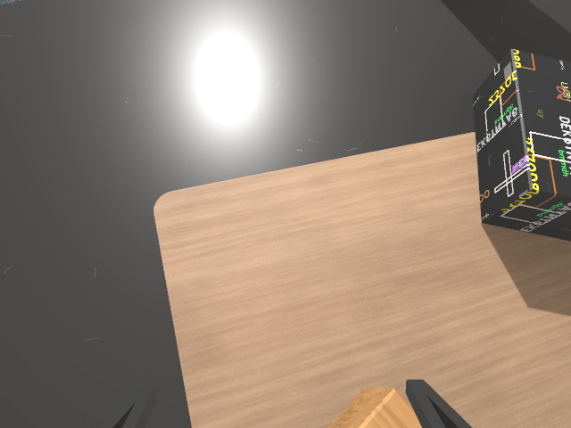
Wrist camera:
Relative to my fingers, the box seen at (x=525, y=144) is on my right.
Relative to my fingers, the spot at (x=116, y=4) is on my left.
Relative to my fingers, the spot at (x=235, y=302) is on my left.
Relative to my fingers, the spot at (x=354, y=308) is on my right.
